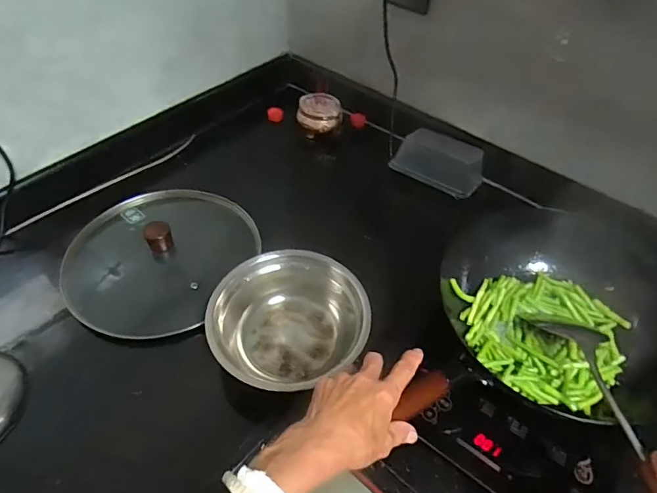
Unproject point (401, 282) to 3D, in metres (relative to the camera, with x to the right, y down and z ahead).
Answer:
(0.117, 0.058, 0.724)

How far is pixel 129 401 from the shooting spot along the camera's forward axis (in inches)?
22.64

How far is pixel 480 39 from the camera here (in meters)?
0.746

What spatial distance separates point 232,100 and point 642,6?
74.3cm

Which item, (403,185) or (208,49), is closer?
(403,185)

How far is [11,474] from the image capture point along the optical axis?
1.734ft

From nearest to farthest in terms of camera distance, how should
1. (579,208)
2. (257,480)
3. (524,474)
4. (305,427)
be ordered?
(257,480), (305,427), (524,474), (579,208)

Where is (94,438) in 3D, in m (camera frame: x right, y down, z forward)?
(-0.280, 0.230, 0.544)

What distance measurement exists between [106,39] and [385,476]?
77.4cm

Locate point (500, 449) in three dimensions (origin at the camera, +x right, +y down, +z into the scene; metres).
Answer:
(0.199, 0.234, 0.523)

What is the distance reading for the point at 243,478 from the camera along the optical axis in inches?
12.59

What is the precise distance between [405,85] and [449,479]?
677mm

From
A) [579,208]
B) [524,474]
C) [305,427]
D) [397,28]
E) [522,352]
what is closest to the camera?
[305,427]

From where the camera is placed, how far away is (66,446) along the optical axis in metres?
0.539

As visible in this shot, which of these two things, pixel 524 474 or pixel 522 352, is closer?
pixel 524 474

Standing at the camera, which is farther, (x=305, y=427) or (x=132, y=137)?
(x=132, y=137)

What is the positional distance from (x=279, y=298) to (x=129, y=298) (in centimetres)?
26.6

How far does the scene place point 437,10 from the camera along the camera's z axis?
778 mm

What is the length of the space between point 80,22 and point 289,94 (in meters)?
0.440

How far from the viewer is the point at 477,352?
570mm

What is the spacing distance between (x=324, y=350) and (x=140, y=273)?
0.337m

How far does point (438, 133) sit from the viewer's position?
0.864 meters

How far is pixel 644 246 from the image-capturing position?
65.6 cm
